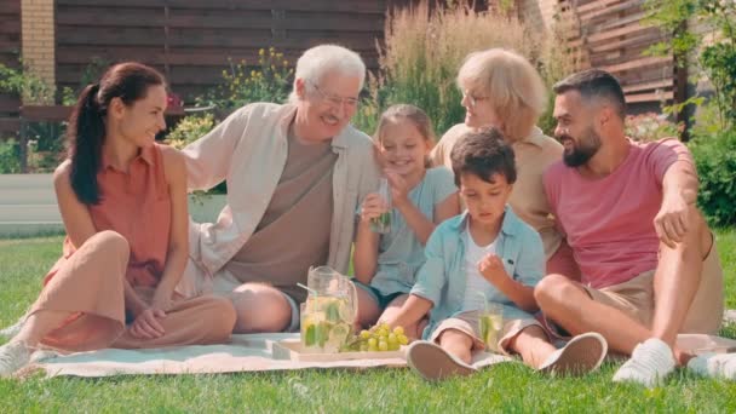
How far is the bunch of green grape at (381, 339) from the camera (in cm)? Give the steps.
Endpoints: (349, 341), (409, 341)
Actual size ≈ 21.5 cm
Apparent size = 409 - 349 = 60 px
Focal length ≈ 1150 px
Distance = focal length × actual size / apparent size = 1150 × 21.5 / 60 = 412.1 cm
